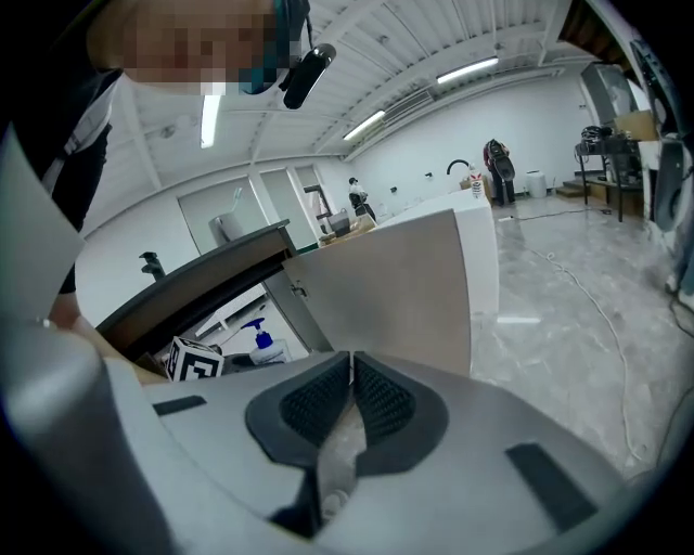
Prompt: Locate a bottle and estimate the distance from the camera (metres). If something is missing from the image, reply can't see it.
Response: column 265, row 344, 0.28 meters

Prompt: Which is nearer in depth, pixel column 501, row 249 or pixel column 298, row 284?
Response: Pixel column 298, row 284.

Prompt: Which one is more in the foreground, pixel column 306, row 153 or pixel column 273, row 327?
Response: Pixel column 273, row 327.

